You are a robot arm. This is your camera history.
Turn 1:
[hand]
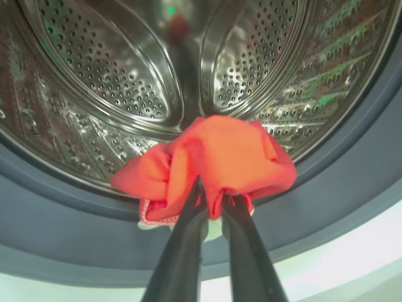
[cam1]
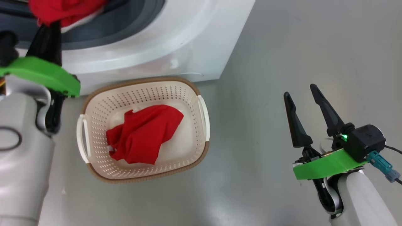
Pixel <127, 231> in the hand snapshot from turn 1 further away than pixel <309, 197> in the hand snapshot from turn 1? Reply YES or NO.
YES
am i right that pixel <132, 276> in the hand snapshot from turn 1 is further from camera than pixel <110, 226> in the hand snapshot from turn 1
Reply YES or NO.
NO
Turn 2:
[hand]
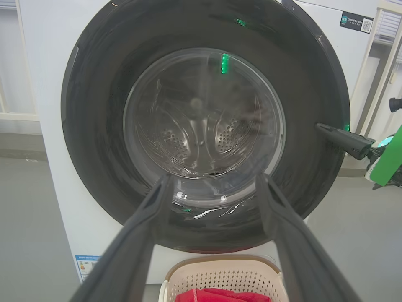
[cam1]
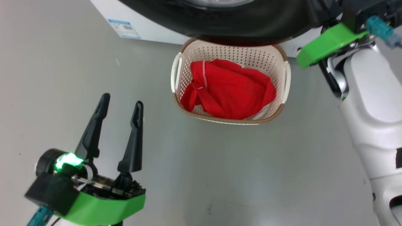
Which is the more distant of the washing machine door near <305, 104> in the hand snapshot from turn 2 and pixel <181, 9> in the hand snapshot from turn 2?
washing machine door near <305, 104> in the hand snapshot from turn 2
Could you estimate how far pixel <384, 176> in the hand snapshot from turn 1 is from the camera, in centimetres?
11.9
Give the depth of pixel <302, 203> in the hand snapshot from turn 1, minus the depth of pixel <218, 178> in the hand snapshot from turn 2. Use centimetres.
-32.4
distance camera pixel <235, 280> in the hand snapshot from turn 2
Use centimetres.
53.7
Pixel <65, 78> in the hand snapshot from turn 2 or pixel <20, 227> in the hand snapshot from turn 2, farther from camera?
pixel <20, 227> in the hand snapshot from turn 2
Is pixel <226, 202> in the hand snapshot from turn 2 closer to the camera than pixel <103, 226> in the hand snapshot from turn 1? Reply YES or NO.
NO
